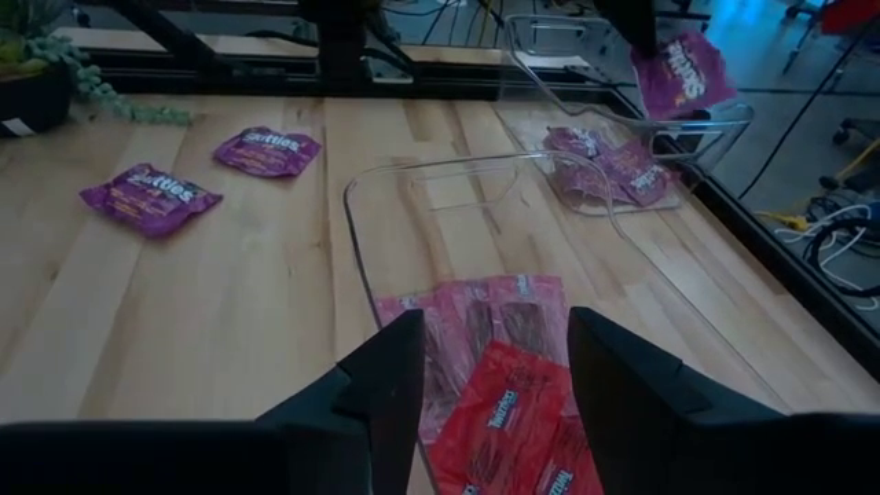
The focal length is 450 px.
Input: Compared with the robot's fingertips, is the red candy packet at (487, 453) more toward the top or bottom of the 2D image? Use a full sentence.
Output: The red candy packet at (487, 453) is closer to the bottom edge than the robot's fingertips.
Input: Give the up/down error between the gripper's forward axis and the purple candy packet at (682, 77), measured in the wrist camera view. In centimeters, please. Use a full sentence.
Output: Looking through the wrist camera, the vertical separation between the gripper's forward line and the purple candy packet at (682, 77) is 6.1cm up.
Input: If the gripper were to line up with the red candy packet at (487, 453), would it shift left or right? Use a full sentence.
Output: In the photo, the red candy packet at (487, 453) is found to the right of the gripper.
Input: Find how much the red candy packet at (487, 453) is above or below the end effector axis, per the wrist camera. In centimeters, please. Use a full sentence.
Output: From the hand camera's perspective, the red candy packet at (487, 453) is offset from the gripper centerline by 12.6cm down.
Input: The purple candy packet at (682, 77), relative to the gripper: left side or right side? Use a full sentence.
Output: The purple candy packet at (682, 77) lies to the gripper's right.
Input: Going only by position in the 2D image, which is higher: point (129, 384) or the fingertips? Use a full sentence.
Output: In the 2D image, the fingertips appear higher than point (129, 384).
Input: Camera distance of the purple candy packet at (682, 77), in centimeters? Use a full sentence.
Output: The purple candy packet at (682, 77) sits 37.7cm from the camera.
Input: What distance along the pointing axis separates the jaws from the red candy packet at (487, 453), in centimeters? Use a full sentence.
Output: Ignoring sideways offset, the red candy packet at (487, 453) is ahead of the fingertips along the approach axis by 8.7cm.
